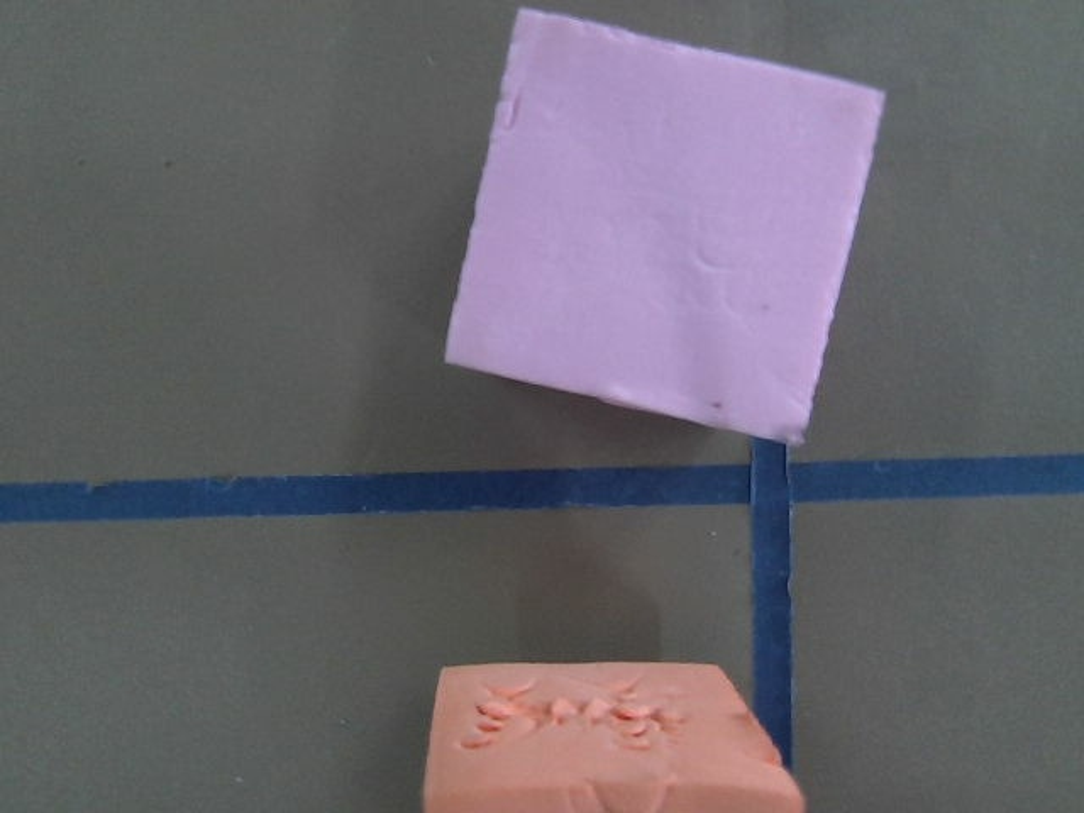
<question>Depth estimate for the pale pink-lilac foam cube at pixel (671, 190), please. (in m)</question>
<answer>Roughly 0.129 m.</answer>
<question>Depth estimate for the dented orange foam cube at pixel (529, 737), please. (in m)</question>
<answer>Roughly 0.133 m.</answer>
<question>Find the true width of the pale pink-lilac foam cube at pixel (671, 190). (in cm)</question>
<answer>Roughly 6.1 cm.</answer>
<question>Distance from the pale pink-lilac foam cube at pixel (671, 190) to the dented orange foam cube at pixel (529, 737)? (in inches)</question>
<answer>Roughly 3.7 in.</answer>
